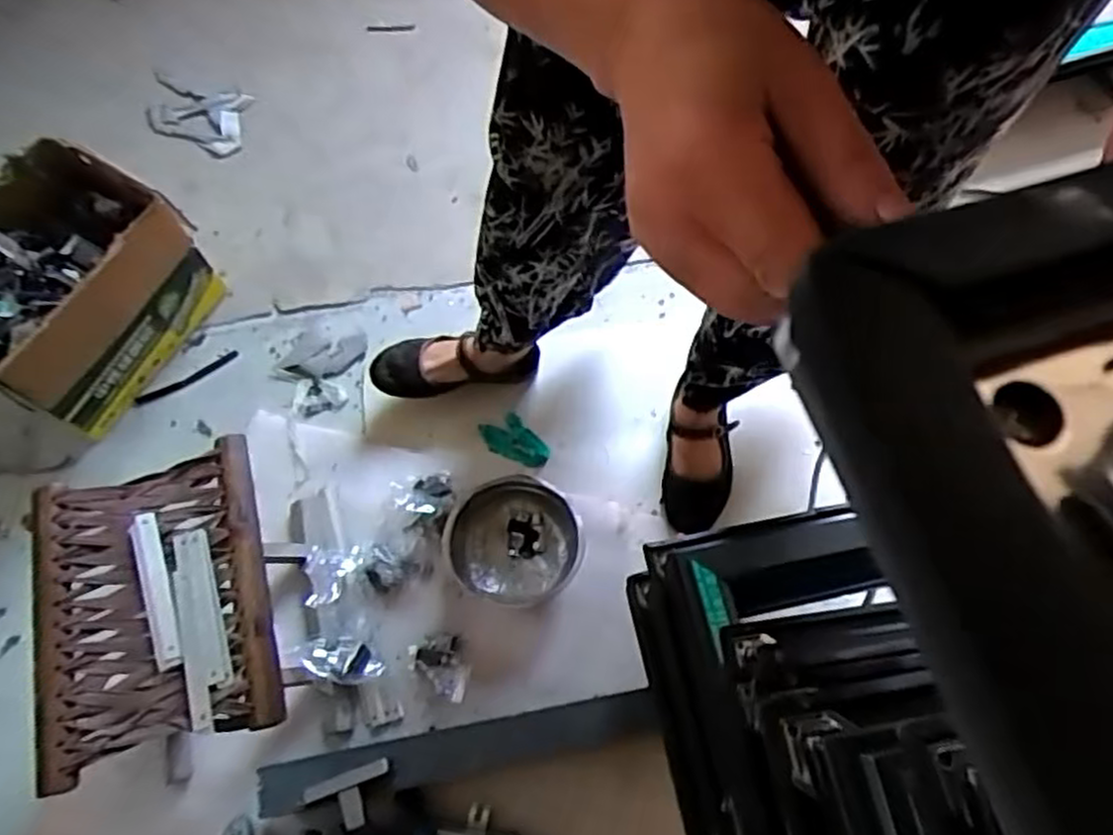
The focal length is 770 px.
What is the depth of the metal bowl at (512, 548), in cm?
108.8
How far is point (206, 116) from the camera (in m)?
1.439
